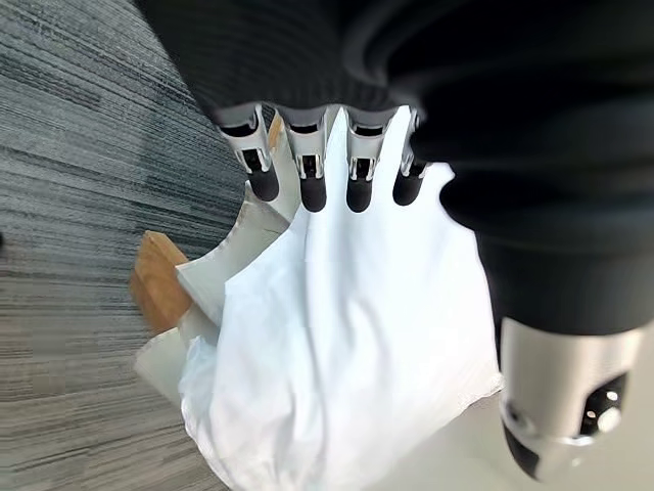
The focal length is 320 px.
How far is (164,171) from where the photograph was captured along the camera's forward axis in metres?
0.59

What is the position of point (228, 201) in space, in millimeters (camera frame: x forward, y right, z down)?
(701, -232, -138)

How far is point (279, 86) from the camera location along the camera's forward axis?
0.07 meters

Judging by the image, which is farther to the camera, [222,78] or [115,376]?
[115,376]

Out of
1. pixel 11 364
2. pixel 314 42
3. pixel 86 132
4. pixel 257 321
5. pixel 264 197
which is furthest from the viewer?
pixel 11 364

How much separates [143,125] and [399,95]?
0.62 metres

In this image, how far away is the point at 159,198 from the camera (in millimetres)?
612

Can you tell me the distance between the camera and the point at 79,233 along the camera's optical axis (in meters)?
0.56

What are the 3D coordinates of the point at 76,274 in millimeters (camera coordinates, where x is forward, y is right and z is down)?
(581, -468, 20)

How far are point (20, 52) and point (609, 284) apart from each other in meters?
0.66

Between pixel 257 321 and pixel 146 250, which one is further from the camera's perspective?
pixel 146 250

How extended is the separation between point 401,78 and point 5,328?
77.3cm

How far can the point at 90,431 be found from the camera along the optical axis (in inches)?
29.16

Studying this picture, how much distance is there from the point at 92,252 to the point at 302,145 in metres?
0.61

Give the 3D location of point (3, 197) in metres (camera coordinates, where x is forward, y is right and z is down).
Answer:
(0.474, -0.495, -0.099)

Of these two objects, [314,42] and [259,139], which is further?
[259,139]

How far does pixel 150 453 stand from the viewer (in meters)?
0.90

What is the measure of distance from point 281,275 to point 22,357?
2.013ft

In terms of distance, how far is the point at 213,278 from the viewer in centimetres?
39.9

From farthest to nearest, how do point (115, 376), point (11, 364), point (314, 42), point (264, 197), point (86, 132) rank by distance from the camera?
point (115, 376)
point (11, 364)
point (86, 132)
point (264, 197)
point (314, 42)

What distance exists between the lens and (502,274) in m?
0.06

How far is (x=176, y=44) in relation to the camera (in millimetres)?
61

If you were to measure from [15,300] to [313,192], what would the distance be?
65.2 centimetres
